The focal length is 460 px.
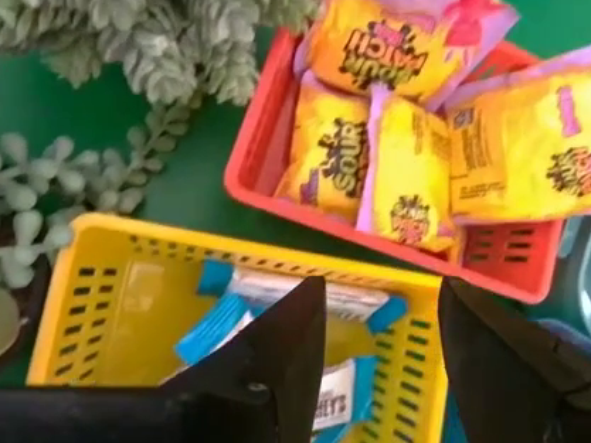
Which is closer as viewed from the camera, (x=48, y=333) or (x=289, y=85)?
(x=48, y=333)

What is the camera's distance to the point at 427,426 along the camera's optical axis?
0.605 ft

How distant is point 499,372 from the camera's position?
0.224ft

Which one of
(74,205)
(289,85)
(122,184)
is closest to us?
(74,205)

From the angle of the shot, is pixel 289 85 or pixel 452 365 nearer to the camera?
pixel 452 365

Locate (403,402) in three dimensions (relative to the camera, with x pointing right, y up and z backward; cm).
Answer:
(4.9, -8.2, -20.5)

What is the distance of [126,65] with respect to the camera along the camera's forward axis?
5.34 inches

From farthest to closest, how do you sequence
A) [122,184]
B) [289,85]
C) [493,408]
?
[289,85] → [122,184] → [493,408]

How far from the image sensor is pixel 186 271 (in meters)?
0.220

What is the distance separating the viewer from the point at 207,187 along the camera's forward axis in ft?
0.743

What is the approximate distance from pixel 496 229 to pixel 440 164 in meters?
0.046

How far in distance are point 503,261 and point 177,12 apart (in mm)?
183

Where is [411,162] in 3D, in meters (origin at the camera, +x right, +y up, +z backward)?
(0.058, 0.029, -0.224)

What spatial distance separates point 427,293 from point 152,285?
124mm

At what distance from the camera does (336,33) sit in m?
0.209

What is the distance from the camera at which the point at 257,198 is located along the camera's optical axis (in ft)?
0.569

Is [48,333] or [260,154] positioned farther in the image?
[260,154]

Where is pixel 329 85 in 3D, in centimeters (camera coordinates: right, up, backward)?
(1.8, 7.0, -23.4)

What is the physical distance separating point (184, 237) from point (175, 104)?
0.269ft

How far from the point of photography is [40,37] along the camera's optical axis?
14.1 cm

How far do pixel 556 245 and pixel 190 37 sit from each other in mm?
179

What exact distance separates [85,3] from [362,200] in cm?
13.0

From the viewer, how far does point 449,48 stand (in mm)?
205
